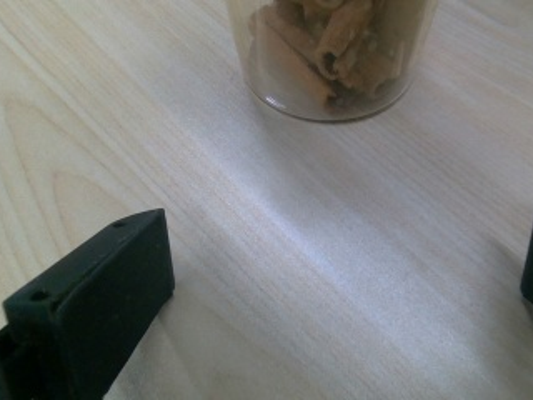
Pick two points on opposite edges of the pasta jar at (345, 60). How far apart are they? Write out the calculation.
Actual size ~ 5.6 cm
Edge pixels: (240, 60), (415, 60)
Size in pixels = 415 - 240 = 175 px
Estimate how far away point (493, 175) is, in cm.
11.2
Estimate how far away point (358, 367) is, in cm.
8.7
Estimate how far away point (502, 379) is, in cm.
8.6
